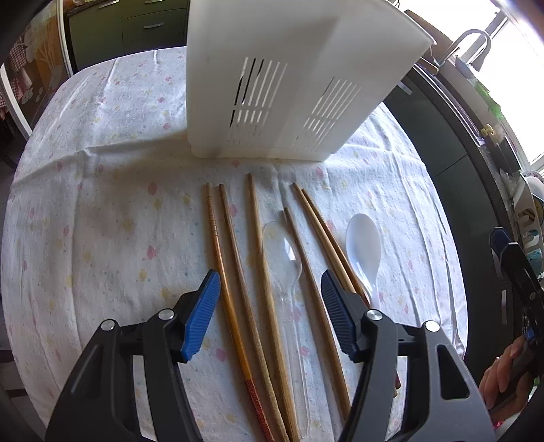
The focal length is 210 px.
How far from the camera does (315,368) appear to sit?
0.128 m

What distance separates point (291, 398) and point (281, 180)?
176mm

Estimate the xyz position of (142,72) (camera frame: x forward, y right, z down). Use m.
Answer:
(0.187, -0.172, -0.203)

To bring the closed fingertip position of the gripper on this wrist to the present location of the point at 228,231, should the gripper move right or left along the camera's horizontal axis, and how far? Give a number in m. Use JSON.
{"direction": "left", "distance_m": 0.029}

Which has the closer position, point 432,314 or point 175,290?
point 175,290

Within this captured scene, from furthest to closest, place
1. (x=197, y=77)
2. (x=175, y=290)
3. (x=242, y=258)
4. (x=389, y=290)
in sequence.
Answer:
(x=389, y=290)
(x=242, y=258)
(x=175, y=290)
(x=197, y=77)

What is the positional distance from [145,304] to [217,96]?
0.457ft

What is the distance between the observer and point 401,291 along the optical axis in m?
0.175

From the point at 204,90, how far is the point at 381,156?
0.216 metres

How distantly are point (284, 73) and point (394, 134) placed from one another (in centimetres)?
27.8

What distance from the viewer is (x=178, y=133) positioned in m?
0.165

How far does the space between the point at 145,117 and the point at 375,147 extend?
27.5cm

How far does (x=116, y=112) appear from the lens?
156 mm

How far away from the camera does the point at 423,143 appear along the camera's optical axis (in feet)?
1.524

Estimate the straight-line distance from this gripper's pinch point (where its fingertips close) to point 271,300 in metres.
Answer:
0.019

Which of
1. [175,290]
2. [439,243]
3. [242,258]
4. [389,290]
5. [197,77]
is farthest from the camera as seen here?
[439,243]

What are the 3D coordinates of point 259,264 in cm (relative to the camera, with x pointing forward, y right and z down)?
(14.5, -0.7, 2.9)

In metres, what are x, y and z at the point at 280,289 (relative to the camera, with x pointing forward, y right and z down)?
(0.144, 0.007, 0.047)

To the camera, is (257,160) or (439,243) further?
(439,243)

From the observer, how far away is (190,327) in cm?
6.8

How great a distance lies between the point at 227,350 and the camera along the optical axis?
0.391ft

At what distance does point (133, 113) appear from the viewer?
0.160 metres

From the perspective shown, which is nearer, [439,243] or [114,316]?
[114,316]

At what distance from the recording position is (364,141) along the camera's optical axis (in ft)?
0.771

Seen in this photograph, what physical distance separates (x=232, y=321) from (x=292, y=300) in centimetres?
4.6

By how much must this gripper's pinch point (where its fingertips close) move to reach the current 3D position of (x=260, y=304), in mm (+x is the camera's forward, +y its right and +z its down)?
(6, -6, 22)

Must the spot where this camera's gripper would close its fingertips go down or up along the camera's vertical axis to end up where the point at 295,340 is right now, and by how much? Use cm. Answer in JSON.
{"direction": "down", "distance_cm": 5.0}
